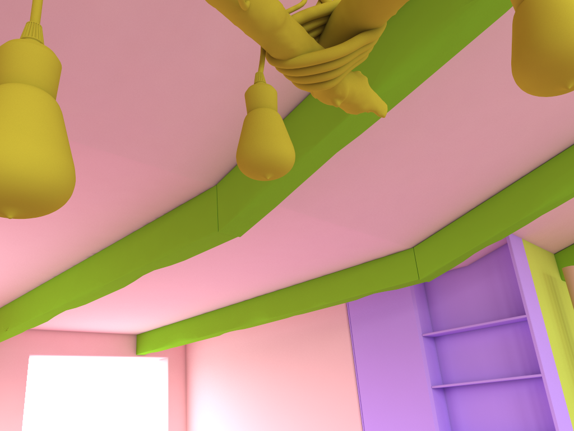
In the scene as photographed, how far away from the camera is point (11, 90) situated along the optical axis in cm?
45

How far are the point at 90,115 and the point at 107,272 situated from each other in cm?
156

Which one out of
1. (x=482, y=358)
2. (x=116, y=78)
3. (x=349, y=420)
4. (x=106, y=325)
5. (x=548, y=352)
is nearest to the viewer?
(x=116, y=78)

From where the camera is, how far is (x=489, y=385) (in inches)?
174

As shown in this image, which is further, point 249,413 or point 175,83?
point 249,413

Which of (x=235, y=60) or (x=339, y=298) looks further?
(x=339, y=298)

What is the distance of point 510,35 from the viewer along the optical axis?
2.34m

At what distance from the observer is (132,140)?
88.7 inches

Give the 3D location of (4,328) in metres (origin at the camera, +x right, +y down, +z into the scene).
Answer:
(-2.61, 0.98, 4.59)

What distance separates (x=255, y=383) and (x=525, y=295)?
11.2 ft

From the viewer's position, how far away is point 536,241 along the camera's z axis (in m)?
4.75

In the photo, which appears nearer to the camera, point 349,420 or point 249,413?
point 349,420

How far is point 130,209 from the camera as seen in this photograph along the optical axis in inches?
114

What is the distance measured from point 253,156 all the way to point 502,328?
14.0 feet

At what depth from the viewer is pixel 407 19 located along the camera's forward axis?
199cm

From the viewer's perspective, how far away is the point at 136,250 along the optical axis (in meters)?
3.14

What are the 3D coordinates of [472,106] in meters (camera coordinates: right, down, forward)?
(1.02, -0.63, 2.73)

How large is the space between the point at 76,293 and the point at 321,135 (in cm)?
241

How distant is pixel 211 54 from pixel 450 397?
3977 mm

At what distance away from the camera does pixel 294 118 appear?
2.34 meters

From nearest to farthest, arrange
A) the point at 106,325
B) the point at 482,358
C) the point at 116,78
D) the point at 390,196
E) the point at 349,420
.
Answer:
1. the point at 116,78
2. the point at 390,196
3. the point at 482,358
4. the point at 349,420
5. the point at 106,325

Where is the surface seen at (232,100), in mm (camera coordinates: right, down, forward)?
(-244, -537, 2216)

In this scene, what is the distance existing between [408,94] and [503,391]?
131 inches
